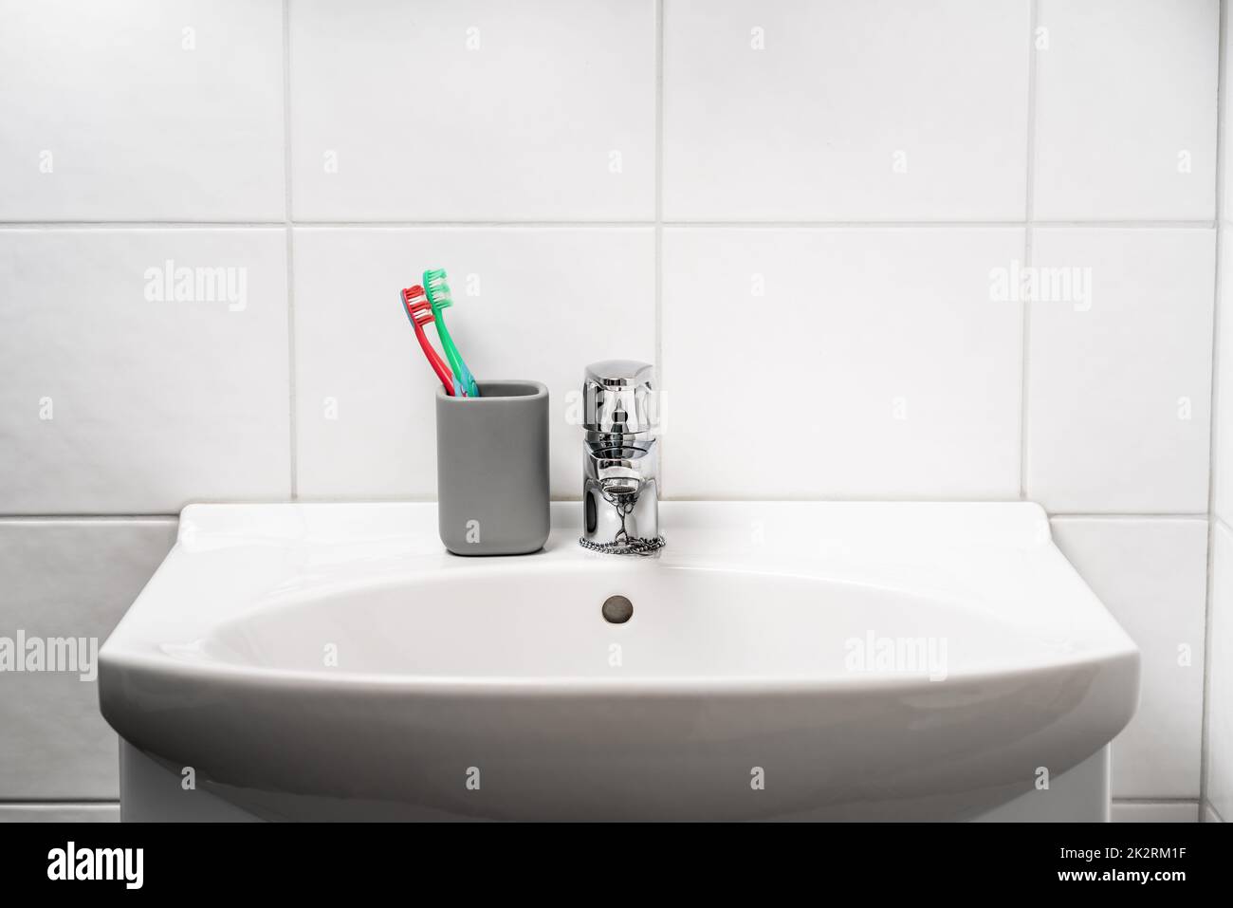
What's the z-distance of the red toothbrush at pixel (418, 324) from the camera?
about 1.198 meters
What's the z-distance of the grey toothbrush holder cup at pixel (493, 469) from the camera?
about 1.182 meters
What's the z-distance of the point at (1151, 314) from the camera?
about 1.252 meters
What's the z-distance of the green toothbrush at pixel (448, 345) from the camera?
about 1.208 meters
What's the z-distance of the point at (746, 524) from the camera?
about 1.265 meters
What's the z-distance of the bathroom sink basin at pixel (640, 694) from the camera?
about 0.988 meters
